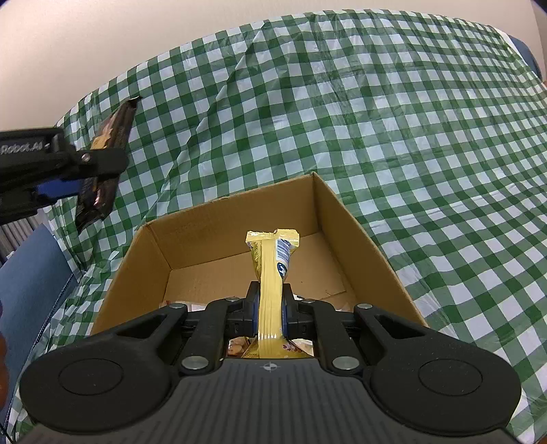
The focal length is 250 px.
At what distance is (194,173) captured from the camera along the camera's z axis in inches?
20.92

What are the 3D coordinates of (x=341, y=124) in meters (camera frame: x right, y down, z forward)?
(0.152, -0.220, 0.498)

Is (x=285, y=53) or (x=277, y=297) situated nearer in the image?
(x=277, y=297)

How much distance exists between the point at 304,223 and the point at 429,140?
362mm

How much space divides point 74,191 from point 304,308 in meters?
0.19

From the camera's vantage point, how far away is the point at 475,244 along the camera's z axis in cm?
31.3

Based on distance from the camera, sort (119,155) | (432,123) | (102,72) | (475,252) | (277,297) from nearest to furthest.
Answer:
(277,297) < (119,155) < (475,252) < (432,123) < (102,72)

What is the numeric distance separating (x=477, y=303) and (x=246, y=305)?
31.8 cm

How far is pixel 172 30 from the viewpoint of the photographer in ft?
1.65

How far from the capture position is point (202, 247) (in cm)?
40.0

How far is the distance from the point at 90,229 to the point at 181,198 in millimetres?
273

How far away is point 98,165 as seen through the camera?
0.412 feet

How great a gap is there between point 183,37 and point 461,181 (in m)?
0.76

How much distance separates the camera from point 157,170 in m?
0.55

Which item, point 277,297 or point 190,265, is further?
point 190,265

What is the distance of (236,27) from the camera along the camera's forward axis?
47.6cm

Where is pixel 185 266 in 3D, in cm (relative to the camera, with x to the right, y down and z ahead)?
(-14.4, 6.6, 42.0)

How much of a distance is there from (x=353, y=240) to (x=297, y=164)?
0.28 m

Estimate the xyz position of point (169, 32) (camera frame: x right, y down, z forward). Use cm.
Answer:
(-27.1, -53.1, 50.5)

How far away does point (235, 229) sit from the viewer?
387 millimetres

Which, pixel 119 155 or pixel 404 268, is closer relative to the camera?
pixel 119 155

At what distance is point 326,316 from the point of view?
8.4 cm

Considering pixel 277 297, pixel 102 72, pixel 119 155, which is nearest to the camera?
pixel 277 297
